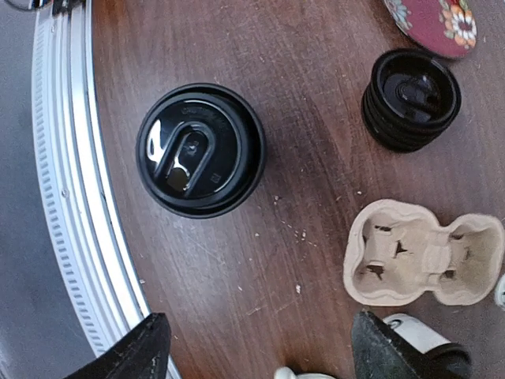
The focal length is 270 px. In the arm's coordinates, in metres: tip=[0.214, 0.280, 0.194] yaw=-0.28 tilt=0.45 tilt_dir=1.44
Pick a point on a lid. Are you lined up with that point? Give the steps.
Lid: pixel (200, 141)
Going straight down, the gripper lands at: (273, 245)
Error right in the image ≈ -0.038 m
Error up in the image ≈ 0.084 m
Image right, in the arm's axes = (cos(yaw), sin(yaw)) = (cos(-0.28), sin(-0.28)) = (0.961, -0.276)
Image up, in the arm's axes = (-sin(yaw), cos(yaw)) = (0.276, 0.961)
Move = error right × image right + error up × image up = -0.038 × (0.961, -0.276) + 0.084 × (0.276, 0.961) = (-0.013, 0.091) m
Target = tip + move = (0.214, 0.280) + (-0.013, 0.091) = (0.201, 0.371) m
Length of the move = √((-0.013)² + 0.091²) = 0.092 m
Lined up (within 0.02 m)? 0.092 ≥ 0.02, so no
